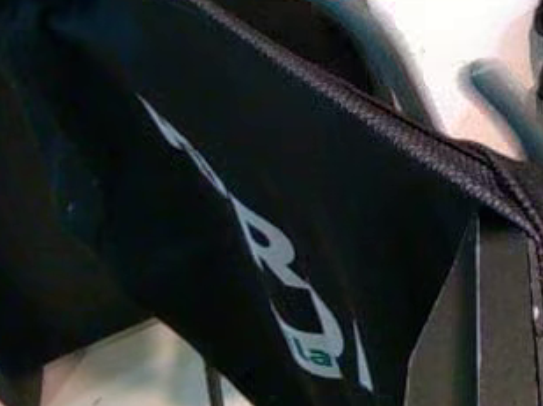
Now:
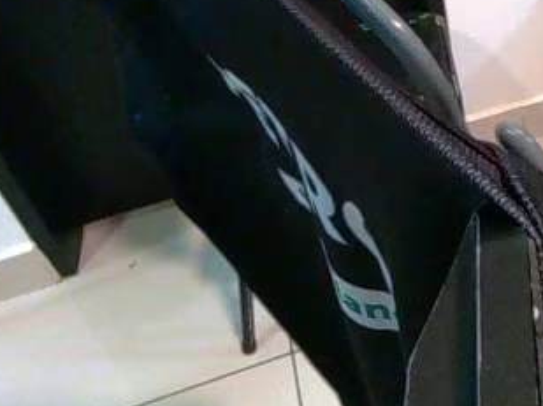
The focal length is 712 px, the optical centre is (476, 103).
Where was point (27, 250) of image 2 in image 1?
out of view
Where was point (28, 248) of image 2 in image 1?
out of view
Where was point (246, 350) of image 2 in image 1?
out of view
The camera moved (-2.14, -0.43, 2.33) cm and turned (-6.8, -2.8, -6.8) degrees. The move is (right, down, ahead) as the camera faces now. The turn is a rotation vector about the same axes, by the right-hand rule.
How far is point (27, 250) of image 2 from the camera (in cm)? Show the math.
Match in image 1: out of view, so can't triangulate
Depth ≈ 127.6 cm
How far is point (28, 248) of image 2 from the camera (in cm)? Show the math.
Match in image 1: out of view, so can't triangulate
Depth ≈ 127.7 cm
